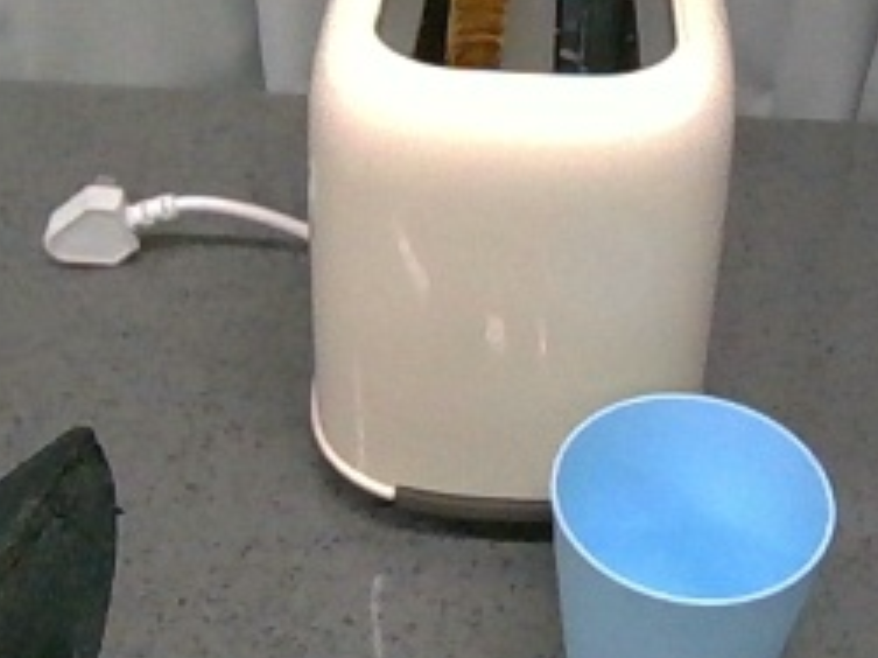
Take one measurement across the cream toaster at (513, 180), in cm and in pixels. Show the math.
True span ≈ 12.2 cm
Edges: (309, 180), (725, 180)
Apparent span = 725 - 309 = 416 px
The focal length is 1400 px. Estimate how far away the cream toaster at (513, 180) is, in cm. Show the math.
Distance from the camera = focal length · true span / apparent span = 1400 · 12.2 / 416 = 41.1 cm
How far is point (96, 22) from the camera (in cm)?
70.8
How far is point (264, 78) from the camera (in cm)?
72.3
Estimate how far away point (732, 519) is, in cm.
41.1
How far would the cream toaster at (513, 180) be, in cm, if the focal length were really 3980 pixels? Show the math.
Distance from the camera = focal length · true span / apparent span = 3980 · 12.2 / 416 = 116.7 cm
